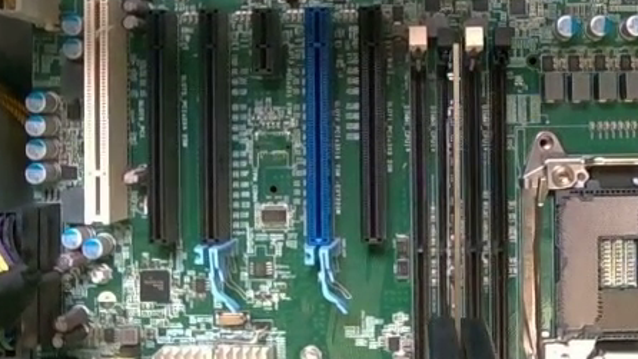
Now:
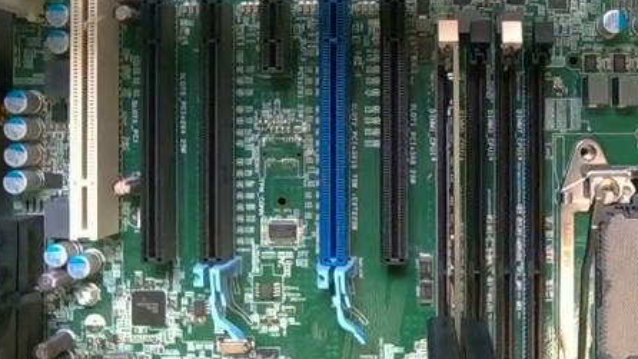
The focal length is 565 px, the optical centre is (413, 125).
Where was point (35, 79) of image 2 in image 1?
[52, 82]
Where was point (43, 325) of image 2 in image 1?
[61, 301]
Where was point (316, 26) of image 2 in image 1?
[303, 32]
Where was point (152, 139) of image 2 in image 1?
[157, 134]
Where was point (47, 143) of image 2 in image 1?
[63, 139]
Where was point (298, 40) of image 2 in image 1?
[286, 45]
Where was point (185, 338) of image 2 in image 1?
[187, 312]
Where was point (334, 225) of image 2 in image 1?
[319, 209]
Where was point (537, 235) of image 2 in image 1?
[501, 217]
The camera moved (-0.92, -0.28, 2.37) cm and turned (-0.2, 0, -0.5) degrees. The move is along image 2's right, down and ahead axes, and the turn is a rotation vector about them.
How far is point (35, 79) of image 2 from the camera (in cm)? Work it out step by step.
Match in image 1: (52, 82)
Lens distortion: small
Corrected for the turn = (52, 82) rotated by (0.2, 0, 0.5) degrees = (52, 77)
Disparity in x = 52 - 35 = 17 px
Pixels from centre = 52 - 413 = -361 px
Depth = (focal length * move right - pixels from centre * move ahead) / disparity = (565 * (-0.92) - (-361) * 2.37) / 17 = (-519.8 - (-855.57)) / 17 = 335.77 / 17 = 19.8 cm
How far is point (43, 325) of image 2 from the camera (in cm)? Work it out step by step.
Match in image 1: (61, 301)
Lens distortion: small
Corrected for the turn = (61, 301) rotated by (0.2, 0, 0.5) degrees = (60, 296)
Disparity in y = 296 - 325 = -29 px
Pixels from centre = 296 - 125 = 171 px
Depth = (focal length * move down - pixels from centre * move ahead) / disparity = (565 * (-0.28) - 171 * 2.37) / (-29) = (-158.2 - 405.27) / (-29) = -563.47 / (-29) = 19.4 cm
